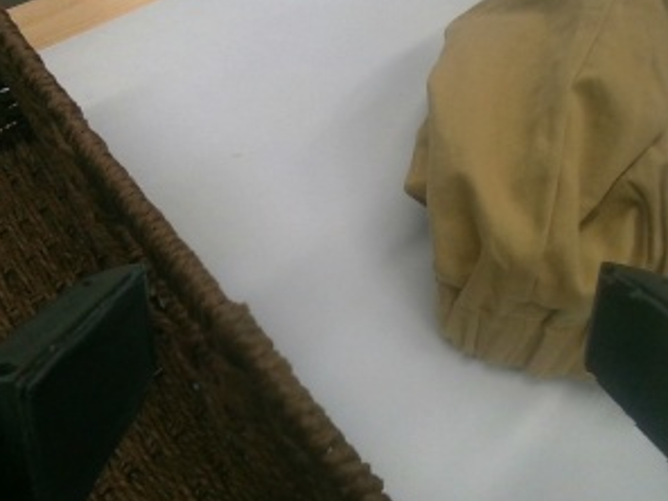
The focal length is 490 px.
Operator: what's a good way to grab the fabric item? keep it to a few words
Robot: pinch a loose fold gently
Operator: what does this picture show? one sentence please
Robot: a tan piece of fabric with a gathered edge sits on a white surface next to a dark brown woven basket, with two dark gripper fingers at the sides.
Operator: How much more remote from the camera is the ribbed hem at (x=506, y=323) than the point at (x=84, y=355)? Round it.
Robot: 6 inches.
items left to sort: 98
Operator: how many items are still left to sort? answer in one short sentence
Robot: there are 98 items left to sort.
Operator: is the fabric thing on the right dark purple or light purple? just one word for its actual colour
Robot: tan
